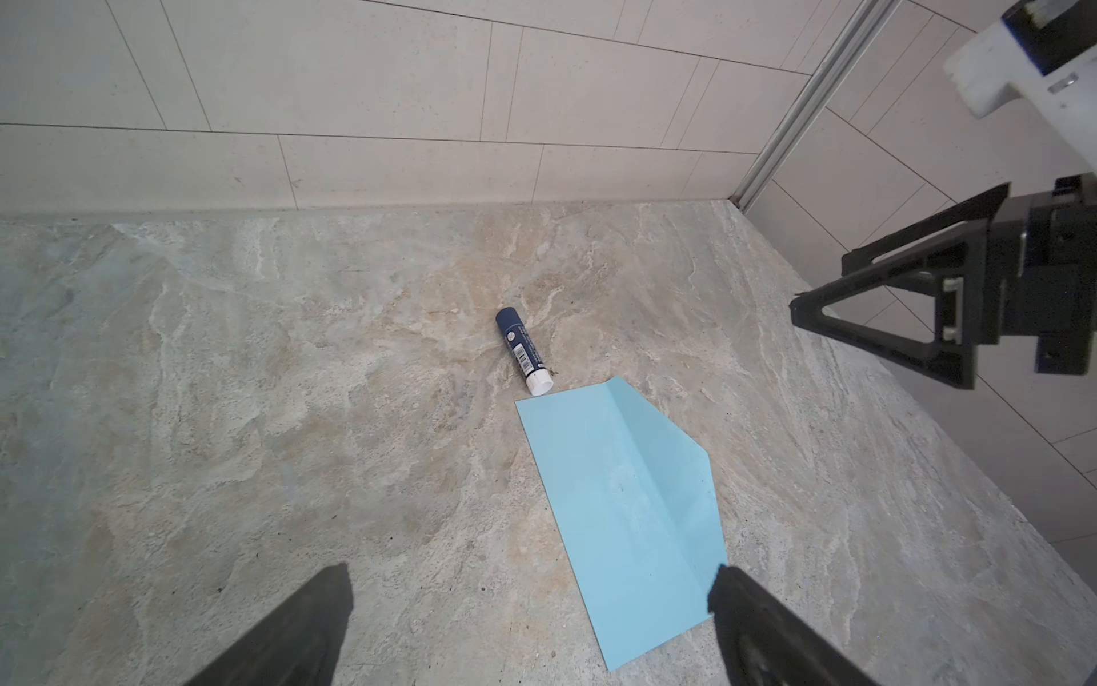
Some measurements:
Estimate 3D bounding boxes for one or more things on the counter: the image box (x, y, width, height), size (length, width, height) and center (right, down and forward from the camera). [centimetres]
dark blue glue stick: [496, 308, 57, 89]; [9.7, 2.2, 2.5]; [-2.9, 1.3, 41.0] cm

